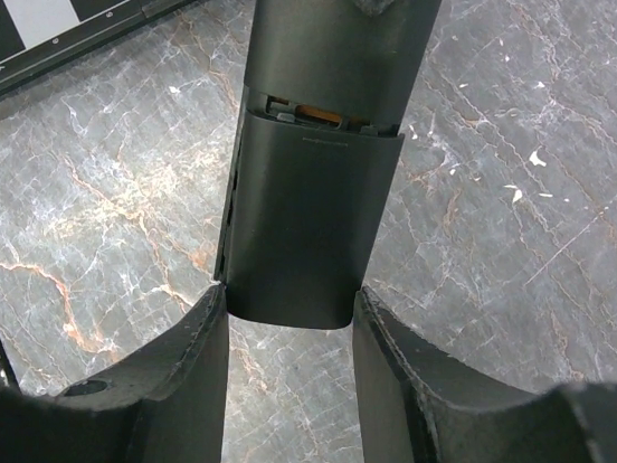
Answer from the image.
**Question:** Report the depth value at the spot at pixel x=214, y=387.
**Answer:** 10.4 centimetres

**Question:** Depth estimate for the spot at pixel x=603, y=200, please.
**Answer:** 29.8 centimetres

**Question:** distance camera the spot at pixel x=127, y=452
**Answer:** 5.3 centimetres

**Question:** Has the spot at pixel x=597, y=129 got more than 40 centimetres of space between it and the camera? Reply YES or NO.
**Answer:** NO

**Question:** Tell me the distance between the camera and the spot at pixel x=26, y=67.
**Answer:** 28.0 centimetres

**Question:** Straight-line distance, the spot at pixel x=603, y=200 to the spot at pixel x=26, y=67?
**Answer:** 35.5 centimetres

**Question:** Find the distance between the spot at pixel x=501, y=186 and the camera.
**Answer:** 29.8 centimetres

